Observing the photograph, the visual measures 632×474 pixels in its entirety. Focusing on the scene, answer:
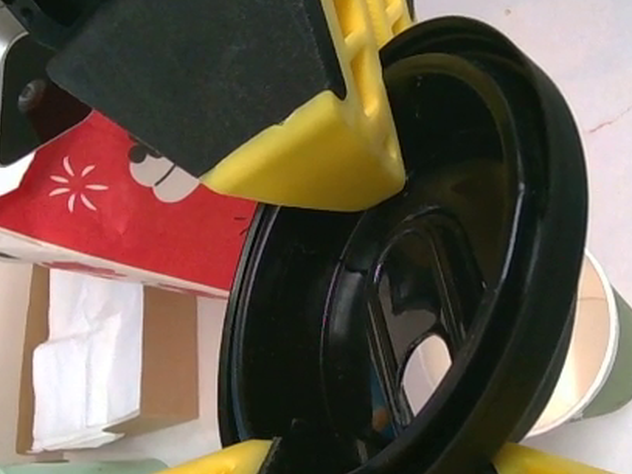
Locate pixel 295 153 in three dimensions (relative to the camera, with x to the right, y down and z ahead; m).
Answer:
(-0.003, -0.015, 0.110)

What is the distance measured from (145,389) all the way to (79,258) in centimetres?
26.0

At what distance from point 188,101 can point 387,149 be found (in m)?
0.038

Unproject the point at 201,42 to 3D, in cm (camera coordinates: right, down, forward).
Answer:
(-1.9, -3.2, 10.2)

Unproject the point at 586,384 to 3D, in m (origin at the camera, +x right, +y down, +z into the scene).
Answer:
(0.103, 0.056, 0.224)

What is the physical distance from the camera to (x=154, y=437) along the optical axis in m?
0.565

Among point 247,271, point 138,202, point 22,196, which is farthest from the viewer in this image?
point 138,202

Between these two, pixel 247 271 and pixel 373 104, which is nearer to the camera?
pixel 373 104

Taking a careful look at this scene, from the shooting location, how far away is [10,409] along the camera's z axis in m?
0.665

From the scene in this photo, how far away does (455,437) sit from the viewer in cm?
7.9

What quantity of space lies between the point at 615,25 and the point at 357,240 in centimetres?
30.7

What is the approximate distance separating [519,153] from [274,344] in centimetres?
7.3

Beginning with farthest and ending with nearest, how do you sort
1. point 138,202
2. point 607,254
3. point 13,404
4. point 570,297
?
point 13,404
point 607,254
point 138,202
point 570,297

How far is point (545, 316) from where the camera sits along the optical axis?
75 mm

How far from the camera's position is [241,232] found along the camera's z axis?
1.041 ft

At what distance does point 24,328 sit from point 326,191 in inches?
26.12

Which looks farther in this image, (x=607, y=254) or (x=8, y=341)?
(x=8, y=341)

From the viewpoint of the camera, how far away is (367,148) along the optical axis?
0.365ft

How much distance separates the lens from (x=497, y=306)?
76 millimetres

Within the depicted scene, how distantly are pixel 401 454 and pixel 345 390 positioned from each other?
0.048 m

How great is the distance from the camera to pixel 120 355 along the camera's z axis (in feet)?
1.811

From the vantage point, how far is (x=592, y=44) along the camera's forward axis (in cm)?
36.6

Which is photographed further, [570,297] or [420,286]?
[420,286]
